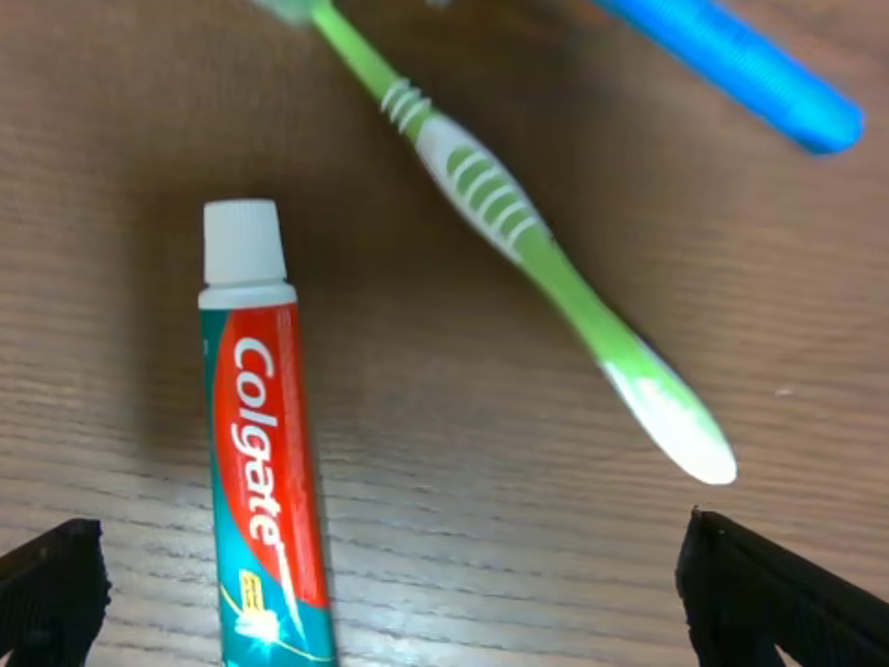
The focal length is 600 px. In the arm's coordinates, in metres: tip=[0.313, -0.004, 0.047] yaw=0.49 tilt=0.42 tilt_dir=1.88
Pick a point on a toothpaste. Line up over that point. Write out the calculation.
Toothpaste: at (262, 491)
Going straight down, the gripper lands at: (358, 457)
Offset right in the image ≈ -0.022 m
Offset up in the image ≈ -0.002 m
Image right, in the arm's axes = (cos(yaw), sin(yaw)) = (cos(0.49), sin(0.49)) = (0.882, 0.471)
Image up, in the arm's axes = (-sin(yaw), cos(yaw)) = (-0.471, 0.882)
Move = offset right × image right + offset up × image up = -0.022 × (0.882, 0.471) + (-0.002) × (-0.471, 0.882) = (-0.018, -0.012) m
New position = tip + move = (0.313, -0.004) + (-0.018, -0.012) = (0.295, -0.016) m
Distance to move = √((-0.018)² + (-0.012)²) = 0.022 m
Already lined up (within 0.02 m)? 0.022 ≥ 0.02, so no
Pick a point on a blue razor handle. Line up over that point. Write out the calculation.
Blue razor handle: at (747, 75)
Going straight down, the gripper lands at: (358, 457)
Offset right in the image ≈ 0.092 m
Offset up in the image ≈ 0.095 m
Image right, in the arm's axes = (cos(yaw), sin(yaw)) = (cos(0.49), sin(0.49)) = (0.882, 0.471)
Image up, in the arm's axes = (-sin(yaw), cos(yaw)) = (-0.471, 0.882)
Move = offset right × image right + offset up × image up = 0.092 × (0.882, 0.471) + 0.095 × (-0.471, 0.882) = (0.036, 0.127) m
New position = tip + move = (0.313, -0.004) + (0.036, 0.127) = (0.349, 0.123) m
Distance to move = √(0.036² + 0.127²) = 0.132 m
Already lined up (within 0.02 m)? 0.132 ≥ 0.02, so no
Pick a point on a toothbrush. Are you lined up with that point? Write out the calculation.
Toothbrush: at (525, 260)
Going straight down, the gripper lands at: (358, 457)
Offset right in the image ≈ 0.039 m
Offset up in the image ≈ 0.050 m
Image right, in the arm's axes = (cos(yaw), sin(yaw)) = (cos(0.49), sin(0.49)) = (0.882, 0.471)
Image up, in the arm's axes = (-sin(yaw), cos(yaw)) = (-0.471, 0.882)
Move = offset right × image right + offset up × image up = 0.039 × (0.882, 0.471) + 0.050 × (-0.471, 0.882) = (0.011, 0.062) m
New position = tip + move = (0.313, -0.004) + (0.011, 0.062) = (0.324, 0.058) m
Distance to move = √(0.011² + 0.062²) = 0.063 m
Lined up (within 0.02 m)? 0.063 ≥ 0.02, so no
